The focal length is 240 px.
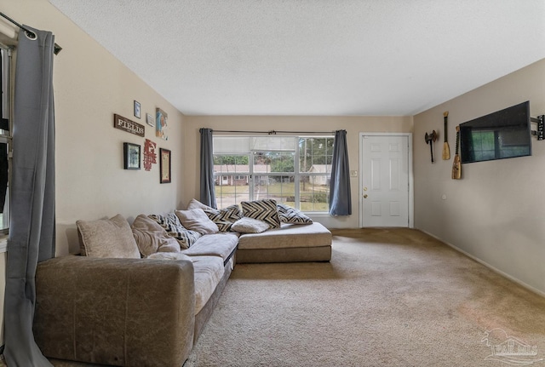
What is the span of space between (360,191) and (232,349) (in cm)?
391

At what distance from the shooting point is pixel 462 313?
2023mm

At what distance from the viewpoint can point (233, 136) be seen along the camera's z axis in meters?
4.79

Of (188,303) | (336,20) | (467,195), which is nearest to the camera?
(188,303)

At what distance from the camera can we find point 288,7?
1698 mm

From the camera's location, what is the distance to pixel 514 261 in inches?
105

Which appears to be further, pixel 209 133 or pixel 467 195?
pixel 209 133

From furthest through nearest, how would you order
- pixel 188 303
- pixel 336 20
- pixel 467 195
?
pixel 467 195 → pixel 336 20 → pixel 188 303

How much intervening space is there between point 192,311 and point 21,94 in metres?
1.65

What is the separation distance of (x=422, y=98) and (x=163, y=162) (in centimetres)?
401

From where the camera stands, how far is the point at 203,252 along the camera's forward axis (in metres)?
2.48

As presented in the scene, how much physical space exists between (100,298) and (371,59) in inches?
116

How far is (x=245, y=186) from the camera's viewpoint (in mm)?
4895

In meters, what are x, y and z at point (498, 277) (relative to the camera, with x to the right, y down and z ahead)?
(2.53, 1.05, 2.74)

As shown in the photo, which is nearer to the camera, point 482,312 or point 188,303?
point 188,303

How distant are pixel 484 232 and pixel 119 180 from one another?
437 cm

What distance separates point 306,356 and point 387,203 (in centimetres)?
398

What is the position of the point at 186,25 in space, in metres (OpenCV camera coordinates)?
(-0.67, -1.23, 1.91)

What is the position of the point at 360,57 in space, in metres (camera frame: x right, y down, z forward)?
(0.87, -1.24, 2.40)

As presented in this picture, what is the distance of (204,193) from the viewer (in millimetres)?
4520

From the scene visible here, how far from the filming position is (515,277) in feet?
8.73

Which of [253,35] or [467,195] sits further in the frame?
[467,195]

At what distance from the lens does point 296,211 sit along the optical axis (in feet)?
13.4
